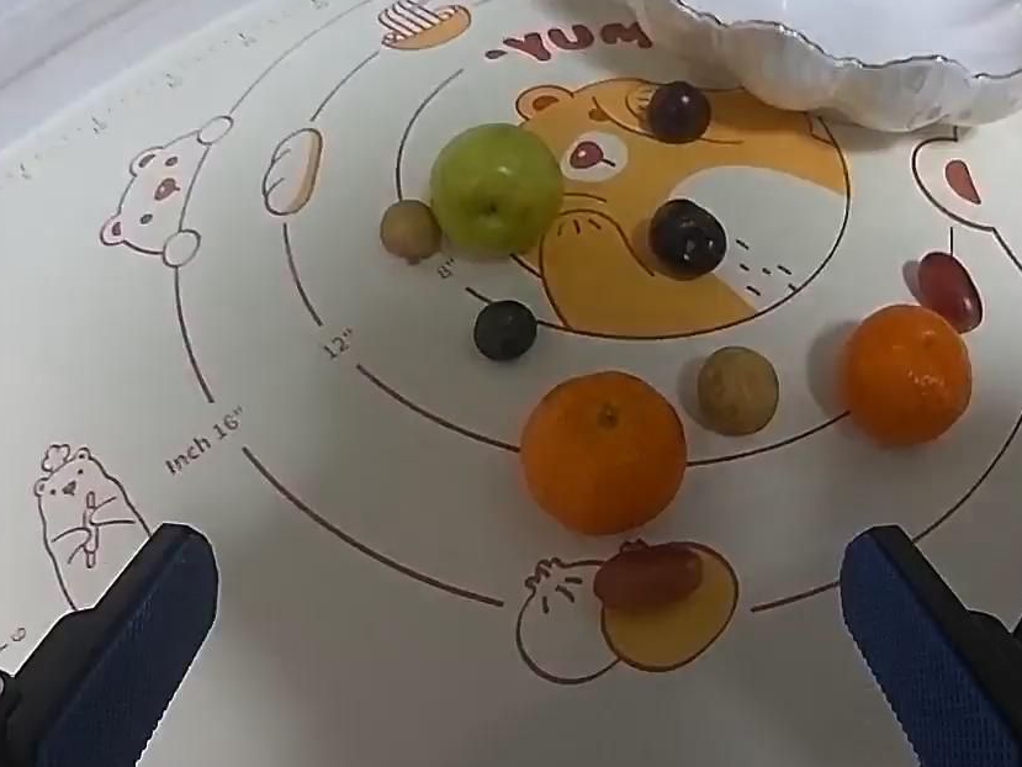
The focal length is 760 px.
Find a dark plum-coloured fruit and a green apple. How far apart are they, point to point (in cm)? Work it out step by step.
Dark plum-coloured fruit: pixel (687, 237), depth ≈ 26.6 cm
Green apple: pixel (498, 190), depth ≈ 26.1 cm
Offset across the image ≈ 6.9 cm
Depth offset = 26.6 − 26.1 = 0.5 cm
Total distance = √(offset across the image² + depth offset²) = √(6.9² + 0.5²) = 6.9 cm
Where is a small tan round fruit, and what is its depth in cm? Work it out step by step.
Location: (739, 391)
Edges: (737, 347), (737, 435)
Size in pixels = 435 − 347 = 88 px
Actual size ≈ 2.8 cm
Distance = focal length × actual size ÷ size in pixels = 760 × 2.8 ÷ 88 = 24.2 cm
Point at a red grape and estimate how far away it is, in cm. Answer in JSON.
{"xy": [952, 292], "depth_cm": 25.4}
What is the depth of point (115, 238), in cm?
30.7
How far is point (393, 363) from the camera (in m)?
0.26
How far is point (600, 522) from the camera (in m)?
0.20
